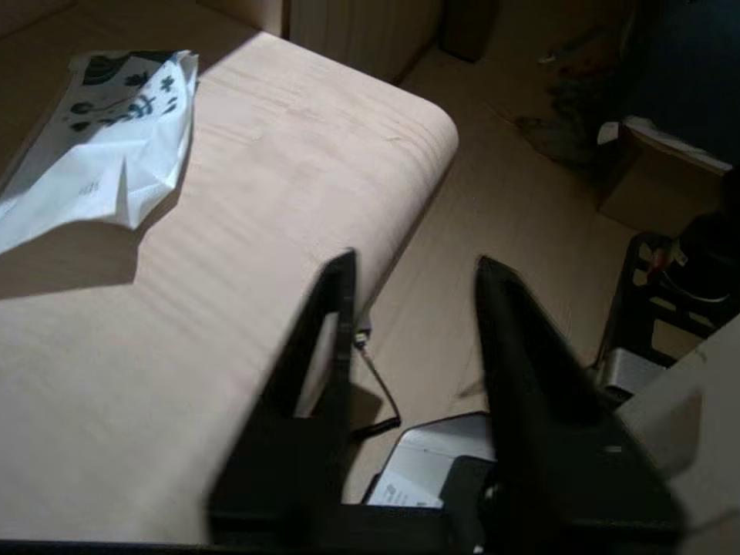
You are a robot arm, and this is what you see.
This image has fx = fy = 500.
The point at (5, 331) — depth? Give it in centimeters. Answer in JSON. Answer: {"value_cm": 25.9}
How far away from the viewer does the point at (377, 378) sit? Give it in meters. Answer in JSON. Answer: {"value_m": 1.133}
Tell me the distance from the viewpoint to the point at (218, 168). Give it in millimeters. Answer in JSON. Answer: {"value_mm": 355}
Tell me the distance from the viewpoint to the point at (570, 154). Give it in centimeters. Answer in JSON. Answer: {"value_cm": 167.0}
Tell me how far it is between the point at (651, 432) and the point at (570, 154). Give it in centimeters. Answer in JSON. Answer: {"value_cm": 146.5}
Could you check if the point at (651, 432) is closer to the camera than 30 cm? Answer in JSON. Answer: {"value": false}
